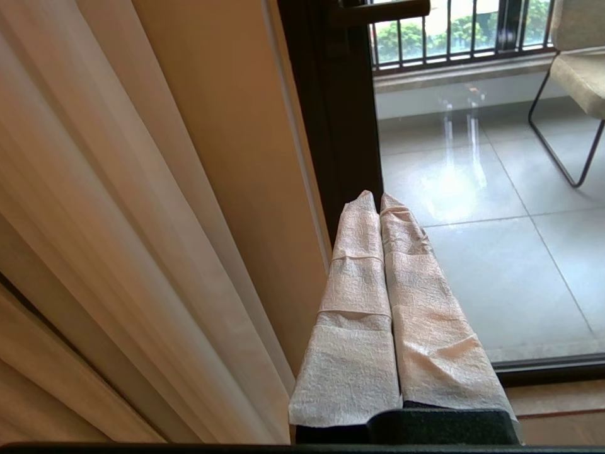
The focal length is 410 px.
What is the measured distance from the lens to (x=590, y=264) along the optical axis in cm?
124.6

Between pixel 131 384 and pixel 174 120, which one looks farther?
pixel 131 384

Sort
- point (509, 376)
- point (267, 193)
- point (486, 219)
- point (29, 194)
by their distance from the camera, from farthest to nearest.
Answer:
point (486, 219), point (509, 376), point (267, 193), point (29, 194)

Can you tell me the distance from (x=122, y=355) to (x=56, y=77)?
1.354ft

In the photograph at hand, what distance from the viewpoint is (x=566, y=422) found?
97.3 cm

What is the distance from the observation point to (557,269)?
4.166 ft

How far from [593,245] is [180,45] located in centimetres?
141.3

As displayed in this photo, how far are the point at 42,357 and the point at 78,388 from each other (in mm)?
77

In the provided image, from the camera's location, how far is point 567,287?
1221mm

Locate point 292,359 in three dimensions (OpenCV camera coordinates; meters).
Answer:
(-0.019, 0.266, 0.820)

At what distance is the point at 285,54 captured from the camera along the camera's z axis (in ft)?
1.69

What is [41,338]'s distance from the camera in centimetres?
57.4

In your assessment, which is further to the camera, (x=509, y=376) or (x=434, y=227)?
(x=434, y=227)

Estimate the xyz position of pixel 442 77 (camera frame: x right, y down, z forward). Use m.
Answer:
(0.638, -0.677, 1.815)

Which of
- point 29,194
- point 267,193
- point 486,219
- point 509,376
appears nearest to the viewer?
point 29,194

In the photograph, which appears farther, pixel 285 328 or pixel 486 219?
pixel 486 219

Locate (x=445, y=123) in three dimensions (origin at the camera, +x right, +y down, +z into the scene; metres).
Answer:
(0.693, -0.496, 1.923)

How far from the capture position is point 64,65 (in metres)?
0.38

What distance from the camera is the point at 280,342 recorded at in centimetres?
78.7

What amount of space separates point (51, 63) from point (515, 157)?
1713 millimetres

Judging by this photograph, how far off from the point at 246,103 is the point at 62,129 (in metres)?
0.19

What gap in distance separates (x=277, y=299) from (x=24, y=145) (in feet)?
1.42

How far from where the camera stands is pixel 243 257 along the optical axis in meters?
0.65
